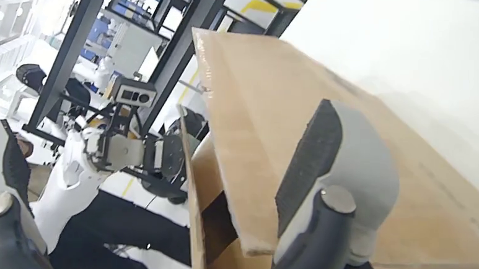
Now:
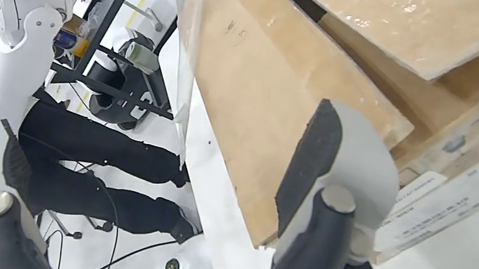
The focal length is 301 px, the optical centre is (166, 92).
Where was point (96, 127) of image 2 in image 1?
[141, 212]
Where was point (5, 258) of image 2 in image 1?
on the gripper
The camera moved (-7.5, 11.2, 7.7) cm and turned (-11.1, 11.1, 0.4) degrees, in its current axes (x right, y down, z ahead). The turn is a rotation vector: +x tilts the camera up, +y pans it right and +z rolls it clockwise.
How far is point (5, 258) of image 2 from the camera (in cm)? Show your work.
Same point in image 1: it moves with the camera, so can't triangulate
Depth by eye ≈ 6.7 cm
